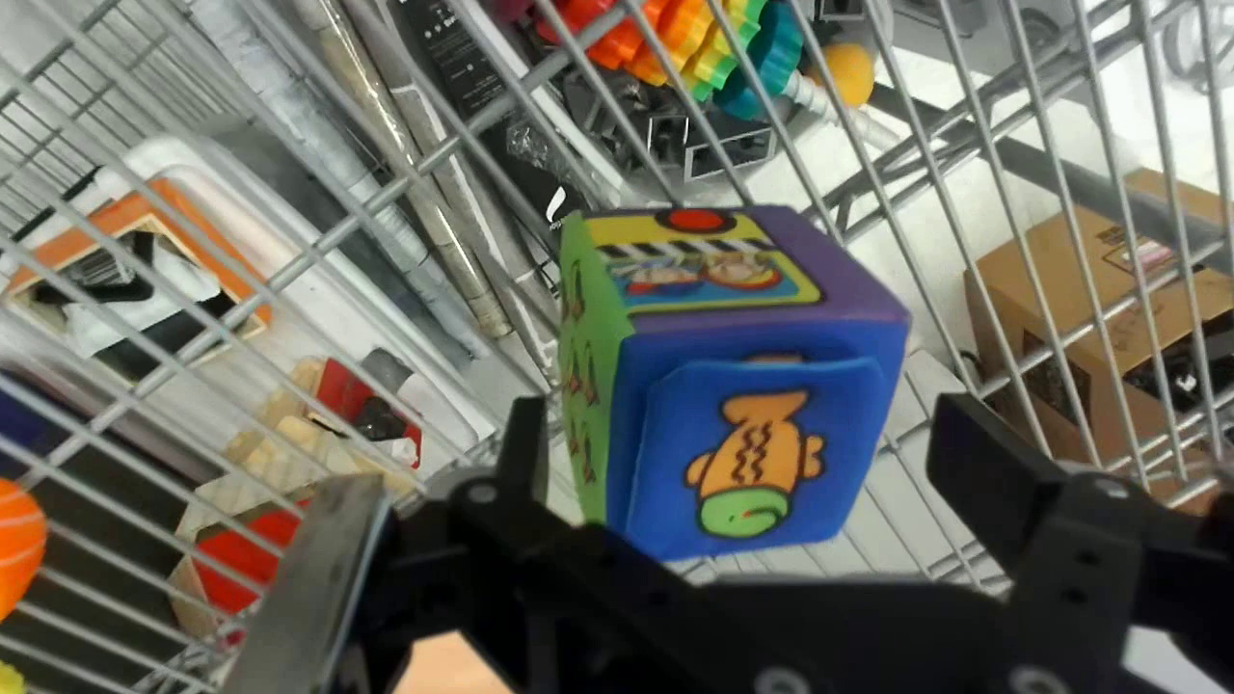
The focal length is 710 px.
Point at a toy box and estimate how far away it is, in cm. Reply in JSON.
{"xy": [735, 331], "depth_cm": 14.6}
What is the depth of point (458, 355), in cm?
89.3
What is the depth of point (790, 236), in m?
0.186
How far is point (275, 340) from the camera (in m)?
0.677
